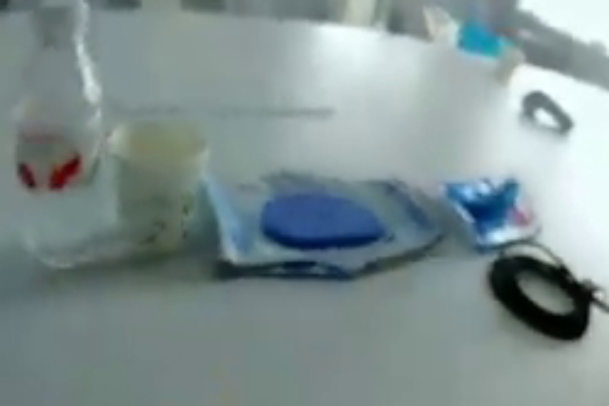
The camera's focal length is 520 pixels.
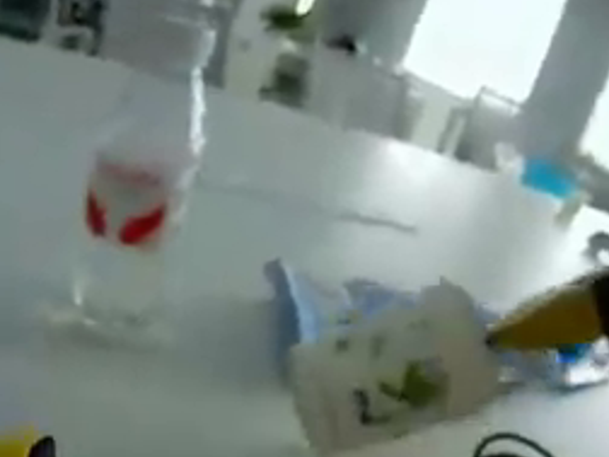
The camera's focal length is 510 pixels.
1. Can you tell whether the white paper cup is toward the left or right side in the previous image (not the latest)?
Left.
